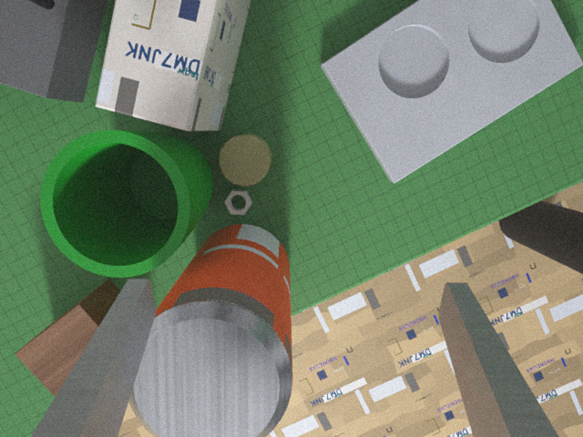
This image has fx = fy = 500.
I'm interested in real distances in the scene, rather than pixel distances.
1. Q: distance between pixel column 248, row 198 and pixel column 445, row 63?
about 13 centimetres
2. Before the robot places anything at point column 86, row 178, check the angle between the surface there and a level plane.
about 89°
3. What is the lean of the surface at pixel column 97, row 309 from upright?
about 0°
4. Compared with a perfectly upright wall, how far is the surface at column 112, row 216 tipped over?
about 3°
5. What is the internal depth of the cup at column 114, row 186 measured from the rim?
about 8 centimetres
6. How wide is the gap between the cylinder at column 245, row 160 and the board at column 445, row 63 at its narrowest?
about 5 centimetres
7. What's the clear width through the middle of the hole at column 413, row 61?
about 4 centimetres
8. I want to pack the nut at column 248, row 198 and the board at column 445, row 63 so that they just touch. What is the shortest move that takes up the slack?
about 7 centimetres
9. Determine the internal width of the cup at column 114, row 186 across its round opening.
about 5 centimetres
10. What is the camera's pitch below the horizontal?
about 80°
